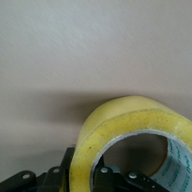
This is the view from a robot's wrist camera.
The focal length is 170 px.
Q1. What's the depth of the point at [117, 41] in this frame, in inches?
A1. I'd say 5.7 in.

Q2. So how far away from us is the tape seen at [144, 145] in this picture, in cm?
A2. Around 16.3 cm.

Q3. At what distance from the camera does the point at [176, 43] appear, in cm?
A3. About 14.6 cm from the camera.

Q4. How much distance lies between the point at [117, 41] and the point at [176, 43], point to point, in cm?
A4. Estimated: 5.3 cm.

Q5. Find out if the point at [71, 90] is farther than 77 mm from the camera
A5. yep

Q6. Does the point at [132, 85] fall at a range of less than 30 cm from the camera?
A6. yep

